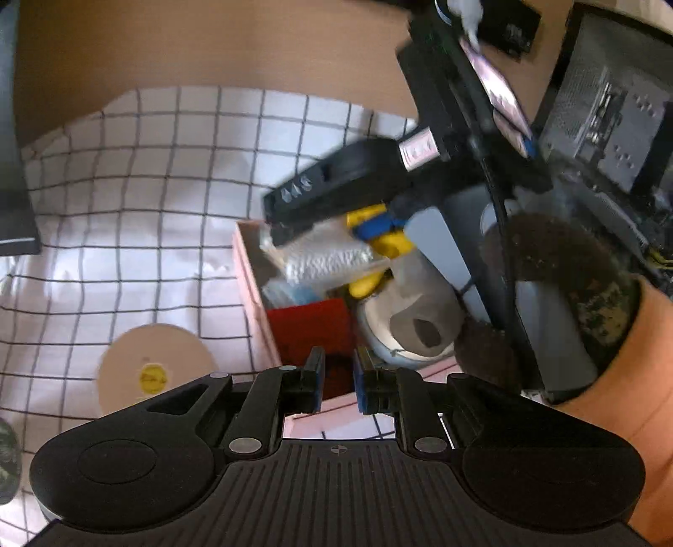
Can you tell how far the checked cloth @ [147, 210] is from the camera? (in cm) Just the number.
28.6
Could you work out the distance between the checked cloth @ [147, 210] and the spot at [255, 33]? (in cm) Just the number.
21.9
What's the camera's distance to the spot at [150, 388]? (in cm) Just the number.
13.9
